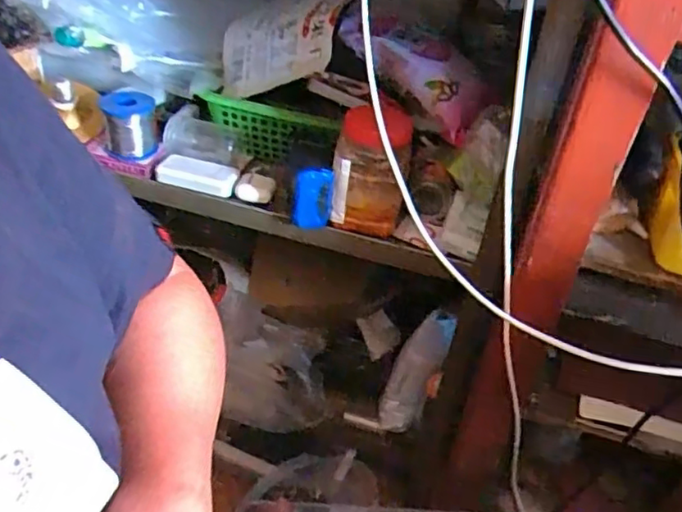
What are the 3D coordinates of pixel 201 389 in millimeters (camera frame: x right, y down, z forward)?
(-83, 79, 375)

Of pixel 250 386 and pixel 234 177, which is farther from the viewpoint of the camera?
pixel 250 386

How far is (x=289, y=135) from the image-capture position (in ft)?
2.481

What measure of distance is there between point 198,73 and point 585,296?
54.2 centimetres

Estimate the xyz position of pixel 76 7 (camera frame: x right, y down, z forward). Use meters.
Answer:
(-0.301, -0.282, 0.715)

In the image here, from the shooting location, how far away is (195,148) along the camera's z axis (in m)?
0.790

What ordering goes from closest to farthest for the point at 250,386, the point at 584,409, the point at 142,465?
1. the point at 142,465
2. the point at 584,409
3. the point at 250,386

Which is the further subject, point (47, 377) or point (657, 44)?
point (657, 44)

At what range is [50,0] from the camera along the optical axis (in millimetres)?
705

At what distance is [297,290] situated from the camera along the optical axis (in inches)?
36.86

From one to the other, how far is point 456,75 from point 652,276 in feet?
1.143

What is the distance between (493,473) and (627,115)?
0.563 meters

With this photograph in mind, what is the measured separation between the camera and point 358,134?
647mm

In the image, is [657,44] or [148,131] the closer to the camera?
[657,44]

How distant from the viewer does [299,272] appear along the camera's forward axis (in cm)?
93.4

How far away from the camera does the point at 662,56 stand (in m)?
0.415

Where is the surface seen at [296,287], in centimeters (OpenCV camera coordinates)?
(-6.7, 4.7, 93.6)

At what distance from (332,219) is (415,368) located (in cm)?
31.6

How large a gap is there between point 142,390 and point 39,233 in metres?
0.123

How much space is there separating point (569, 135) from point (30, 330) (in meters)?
0.390

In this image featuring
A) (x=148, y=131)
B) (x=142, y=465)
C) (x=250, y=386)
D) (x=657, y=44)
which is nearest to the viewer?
(x=142, y=465)

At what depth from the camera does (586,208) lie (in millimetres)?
493

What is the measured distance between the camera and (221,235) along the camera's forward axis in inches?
37.21
